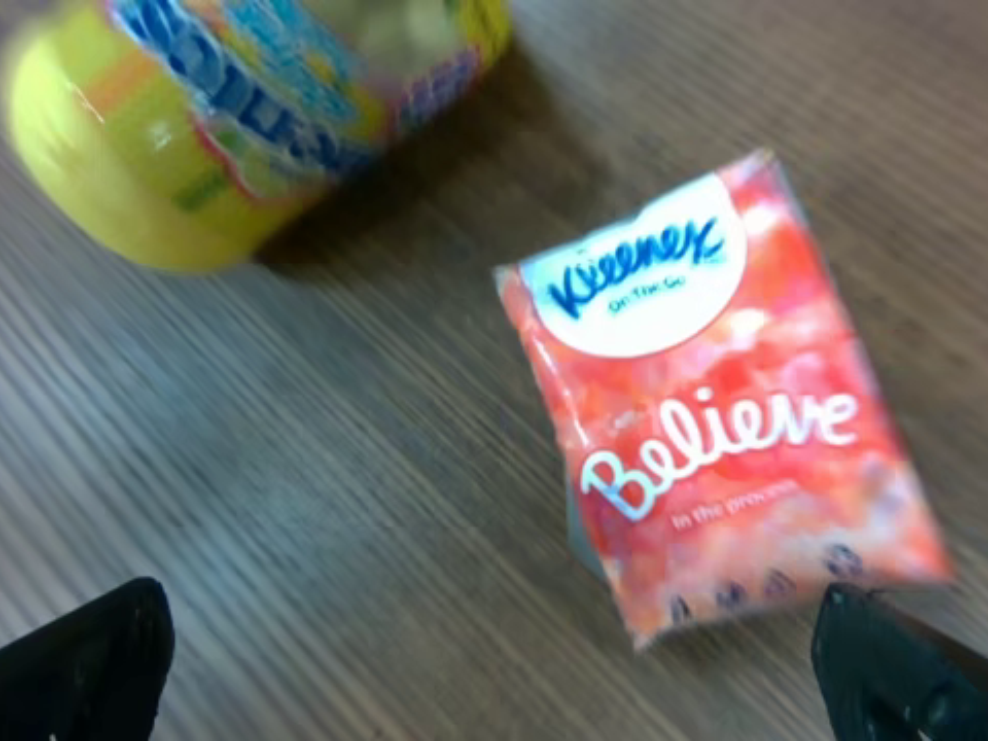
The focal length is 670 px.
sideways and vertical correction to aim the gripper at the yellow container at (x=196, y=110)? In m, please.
Left: 0.053 metres; up: 0.064 metres.
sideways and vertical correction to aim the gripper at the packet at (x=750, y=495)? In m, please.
Right: 0.040 metres; up: 0.011 metres.
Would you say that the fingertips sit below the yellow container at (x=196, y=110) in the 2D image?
Yes.
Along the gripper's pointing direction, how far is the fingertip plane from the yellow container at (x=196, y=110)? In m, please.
Approx. 0.054 metres.
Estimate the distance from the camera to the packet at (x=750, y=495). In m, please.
Approx. 0.103 metres.
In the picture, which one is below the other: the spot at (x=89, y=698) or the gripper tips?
The spot at (x=89, y=698).
